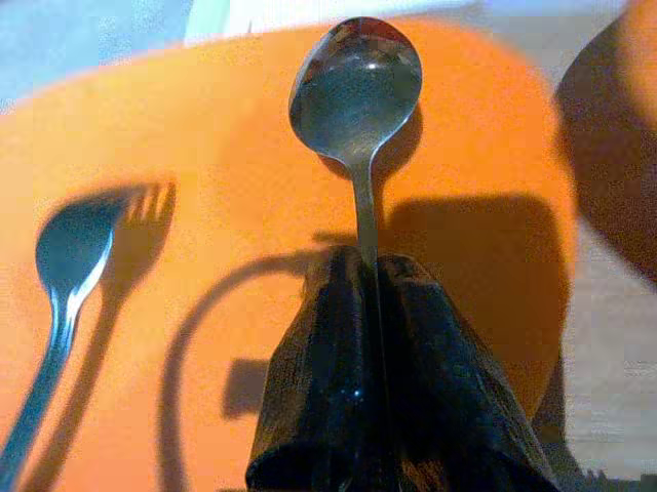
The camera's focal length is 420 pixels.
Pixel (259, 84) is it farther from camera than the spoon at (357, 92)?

yep

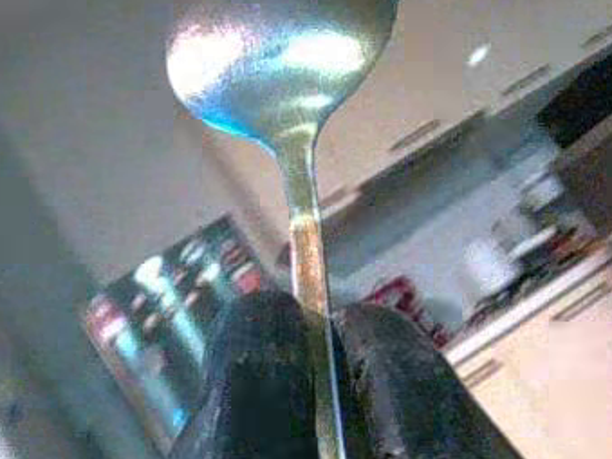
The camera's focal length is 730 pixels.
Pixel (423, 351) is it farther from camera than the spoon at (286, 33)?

nope

